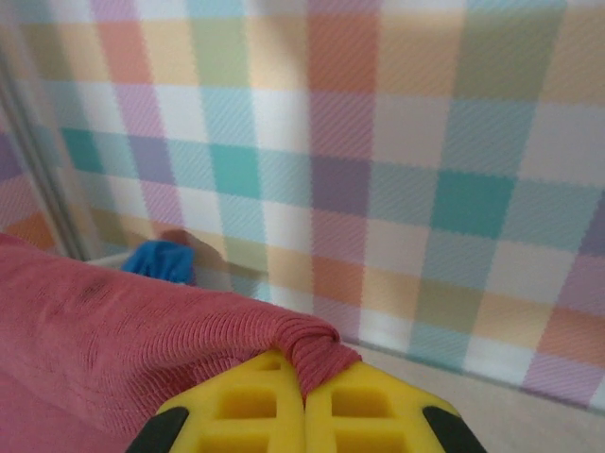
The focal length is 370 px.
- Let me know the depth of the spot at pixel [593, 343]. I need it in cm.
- 50.1 cm.
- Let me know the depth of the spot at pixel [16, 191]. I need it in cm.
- 75.2 cm.
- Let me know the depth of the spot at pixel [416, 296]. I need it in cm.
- 57.7 cm.
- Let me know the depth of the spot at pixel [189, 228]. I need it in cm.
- 70.9 cm.
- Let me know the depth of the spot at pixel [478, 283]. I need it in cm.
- 52.4 cm.
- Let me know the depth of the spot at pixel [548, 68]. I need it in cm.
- 37.6 cm.
